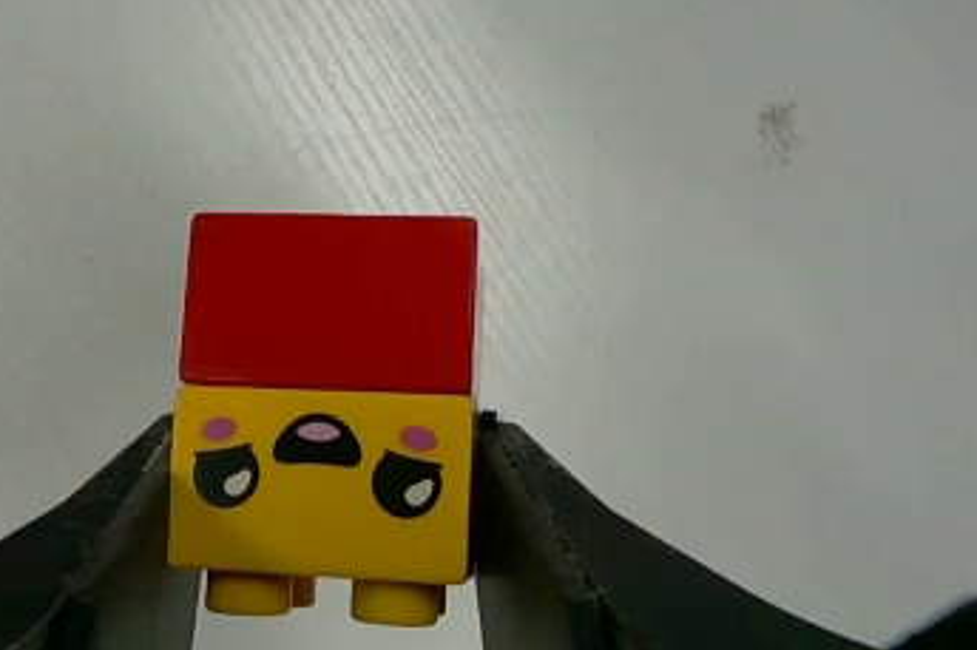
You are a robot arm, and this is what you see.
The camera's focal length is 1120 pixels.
Question: The red lego — real length? Round it.
Answer: 0.03 m

Question: Give me the range from the camera to the red lego. Round it.
Answer: 0.12 m

Question: I need the width of the red lego. Round it.
Answer: 0.02 m

